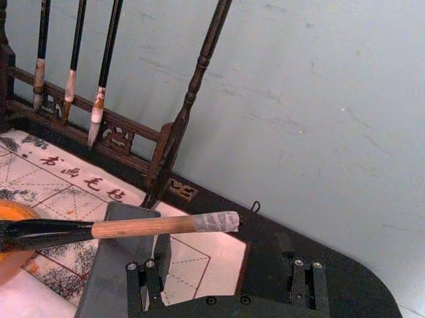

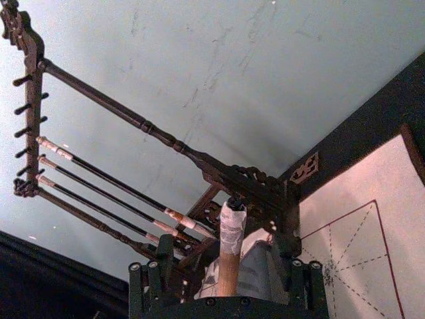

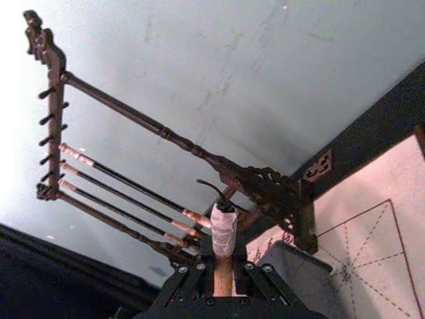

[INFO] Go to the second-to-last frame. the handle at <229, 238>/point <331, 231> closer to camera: handle at <229, 238>
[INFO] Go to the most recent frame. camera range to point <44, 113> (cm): 50.4
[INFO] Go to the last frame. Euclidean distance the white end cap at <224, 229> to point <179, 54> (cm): 27.1
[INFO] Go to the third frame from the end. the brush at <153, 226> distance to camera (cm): 19.8
